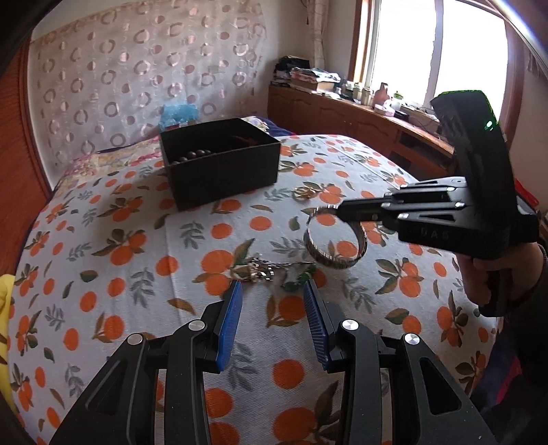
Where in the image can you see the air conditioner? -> This image doesn't seem to have an air conditioner in it.
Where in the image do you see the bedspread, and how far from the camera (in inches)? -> column 137, row 274, 6.0 inches
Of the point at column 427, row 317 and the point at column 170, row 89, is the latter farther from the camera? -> Yep
